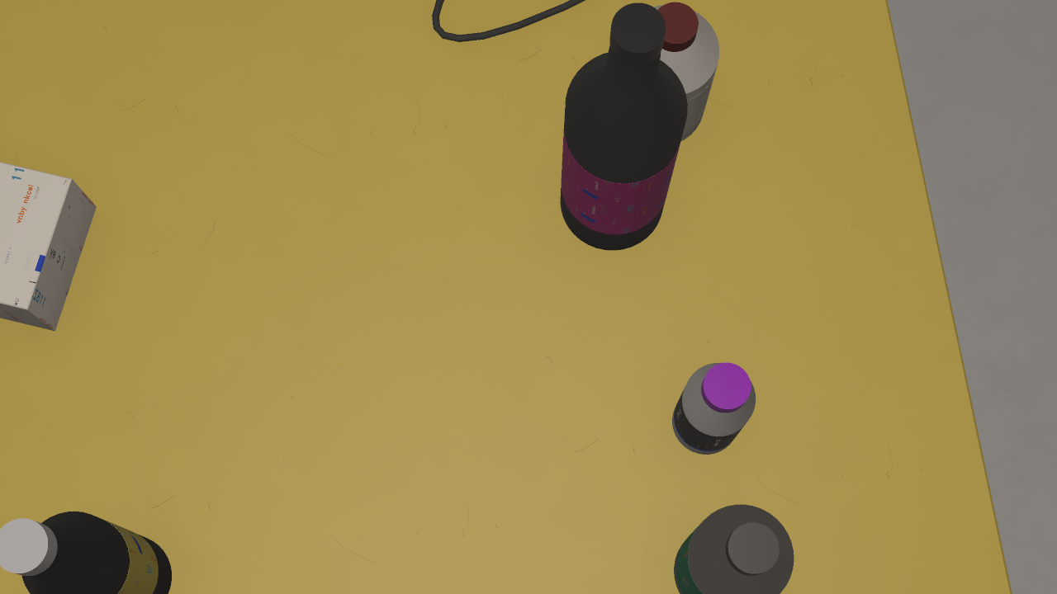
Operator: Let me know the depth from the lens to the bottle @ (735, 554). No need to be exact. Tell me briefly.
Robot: Maybe 35 inches.
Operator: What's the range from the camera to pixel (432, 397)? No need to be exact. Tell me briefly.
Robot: 43 inches.
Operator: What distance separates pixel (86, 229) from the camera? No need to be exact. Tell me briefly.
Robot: Somewhere near 44 inches.
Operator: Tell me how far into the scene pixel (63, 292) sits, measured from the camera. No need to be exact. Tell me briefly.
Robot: It's 44 inches away.
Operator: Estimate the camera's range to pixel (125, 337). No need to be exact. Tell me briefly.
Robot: 44 inches, roughly.
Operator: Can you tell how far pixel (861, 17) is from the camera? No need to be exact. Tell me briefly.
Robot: Roughly 46 inches from the viewpoint.
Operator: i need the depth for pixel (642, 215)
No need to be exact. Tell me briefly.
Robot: That's 42 inches.
